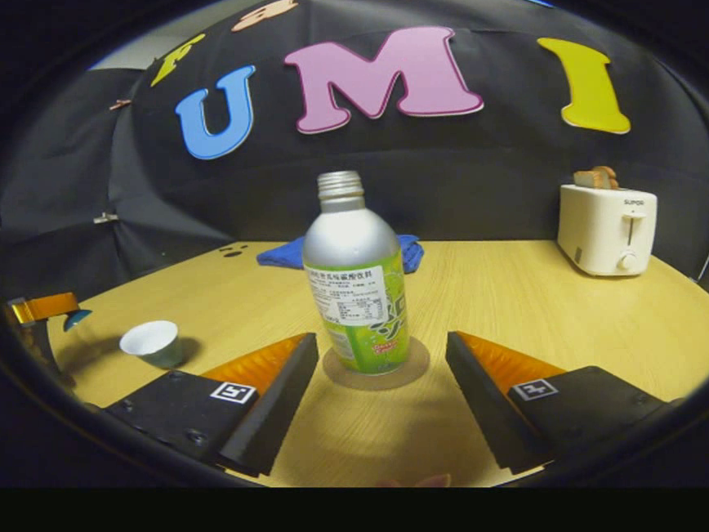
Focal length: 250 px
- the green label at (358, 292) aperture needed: 5.7 centimetres
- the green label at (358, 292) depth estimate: 14.8 centimetres
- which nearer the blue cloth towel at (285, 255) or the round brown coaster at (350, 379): the round brown coaster
